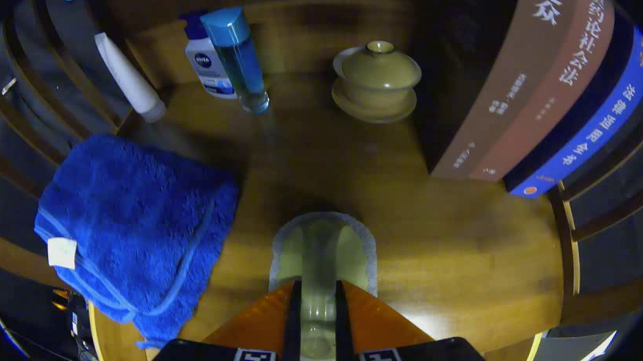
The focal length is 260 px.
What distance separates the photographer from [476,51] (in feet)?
0.372

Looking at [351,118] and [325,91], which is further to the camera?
[325,91]

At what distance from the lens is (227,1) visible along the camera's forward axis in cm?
18.9

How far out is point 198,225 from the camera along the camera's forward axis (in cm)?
16.5

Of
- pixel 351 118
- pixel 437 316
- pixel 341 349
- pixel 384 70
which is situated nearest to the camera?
pixel 341 349

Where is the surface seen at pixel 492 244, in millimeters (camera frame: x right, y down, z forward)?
(146, 62, 177)

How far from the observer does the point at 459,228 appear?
0.616ft

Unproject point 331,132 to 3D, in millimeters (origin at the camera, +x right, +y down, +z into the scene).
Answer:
(10, -54, 246)

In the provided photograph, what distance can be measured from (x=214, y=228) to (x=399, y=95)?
20.3 cm

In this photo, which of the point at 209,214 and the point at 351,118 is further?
the point at 351,118

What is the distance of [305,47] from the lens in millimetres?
254

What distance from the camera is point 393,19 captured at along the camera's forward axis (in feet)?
0.678

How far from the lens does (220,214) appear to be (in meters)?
0.185

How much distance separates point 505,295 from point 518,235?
0.213 feet

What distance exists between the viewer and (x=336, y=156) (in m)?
0.231

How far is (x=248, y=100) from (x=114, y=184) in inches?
6.49

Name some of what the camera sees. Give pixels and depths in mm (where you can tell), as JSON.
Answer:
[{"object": "similar slatted wall", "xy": [627, 196]}, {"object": "wooden countertop", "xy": [439, 236], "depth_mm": 187}]

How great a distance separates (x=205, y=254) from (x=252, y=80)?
0.187 m
